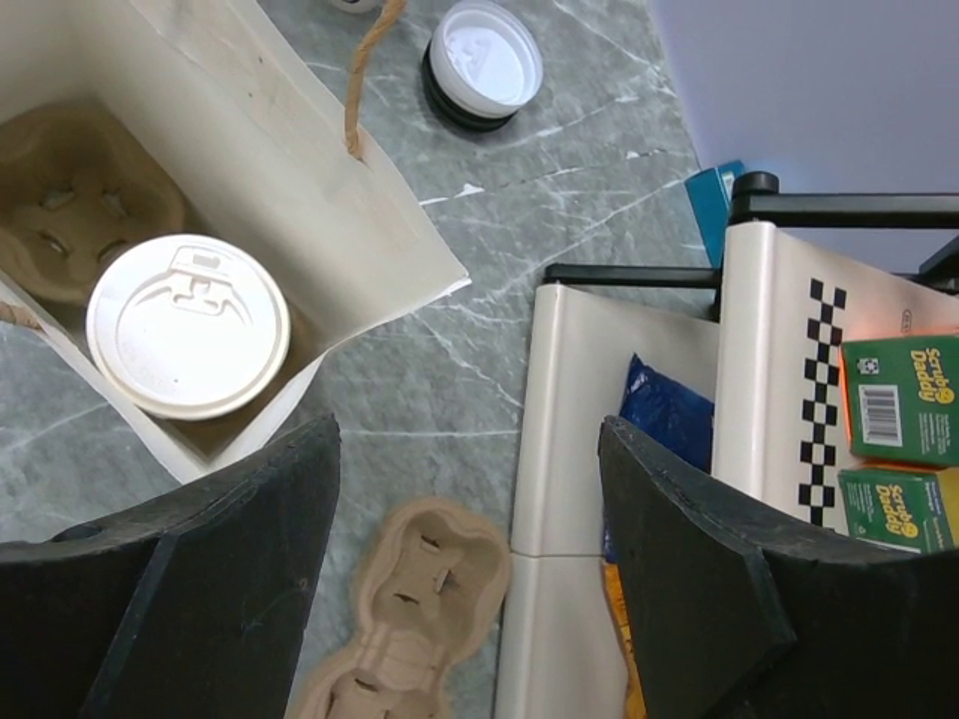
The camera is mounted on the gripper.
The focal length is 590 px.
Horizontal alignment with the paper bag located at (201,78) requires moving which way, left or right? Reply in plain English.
It's left for the paper bag.
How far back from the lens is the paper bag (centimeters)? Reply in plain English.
It's about 22.8 cm away.
